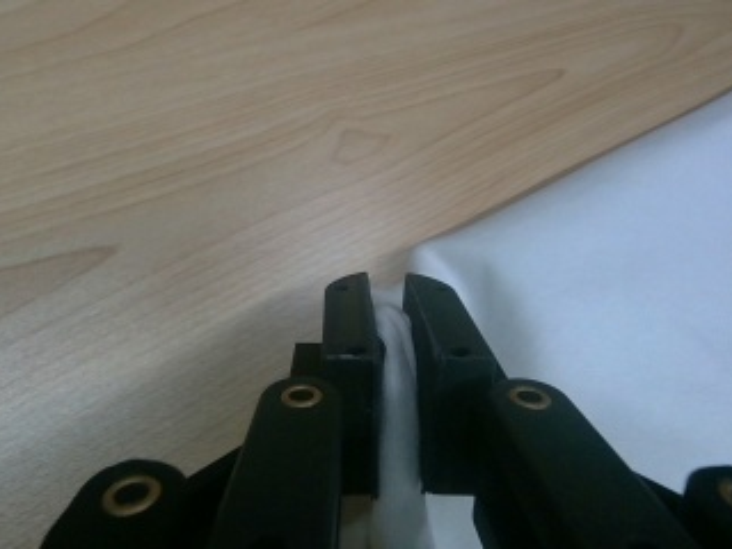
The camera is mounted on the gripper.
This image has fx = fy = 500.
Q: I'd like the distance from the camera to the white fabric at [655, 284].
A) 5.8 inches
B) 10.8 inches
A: A) 5.8 inches
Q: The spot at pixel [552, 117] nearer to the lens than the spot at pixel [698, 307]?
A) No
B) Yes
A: A) No
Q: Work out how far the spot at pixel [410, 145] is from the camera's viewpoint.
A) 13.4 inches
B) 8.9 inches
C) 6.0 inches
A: C) 6.0 inches
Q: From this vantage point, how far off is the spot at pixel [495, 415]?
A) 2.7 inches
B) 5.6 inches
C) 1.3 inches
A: A) 2.7 inches
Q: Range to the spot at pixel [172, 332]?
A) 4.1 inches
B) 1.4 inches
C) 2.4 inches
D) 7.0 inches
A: A) 4.1 inches
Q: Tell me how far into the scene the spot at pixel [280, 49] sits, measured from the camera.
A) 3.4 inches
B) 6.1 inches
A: B) 6.1 inches
